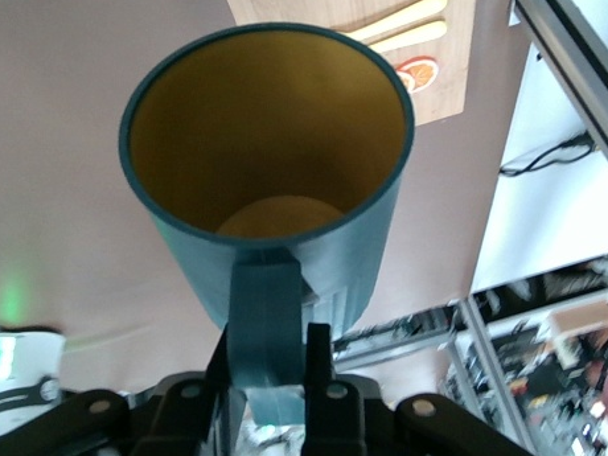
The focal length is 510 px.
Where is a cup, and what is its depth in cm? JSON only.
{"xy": [270, 185], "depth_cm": 22.2}
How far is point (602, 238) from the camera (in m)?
1.441
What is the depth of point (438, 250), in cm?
119.2
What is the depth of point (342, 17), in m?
0.506
